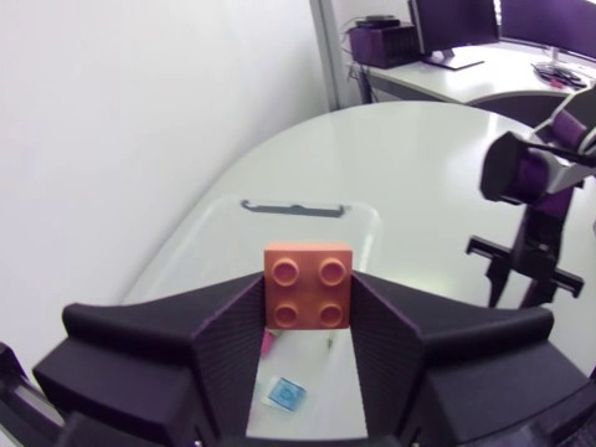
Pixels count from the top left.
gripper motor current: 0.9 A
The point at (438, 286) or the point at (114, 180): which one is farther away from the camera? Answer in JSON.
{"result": "point at (114, 180)"}

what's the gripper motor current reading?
The gripper motor current is 0.9 A.

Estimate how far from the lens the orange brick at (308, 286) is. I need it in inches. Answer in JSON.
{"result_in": 3.9}

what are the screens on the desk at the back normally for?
displaying a computer's output

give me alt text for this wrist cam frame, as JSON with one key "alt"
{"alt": "Dark gripper fingers holding a small studded block above a white tabletop, with a second robot arm and monitors beyond"}

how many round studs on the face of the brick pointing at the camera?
There are four studs on that face.

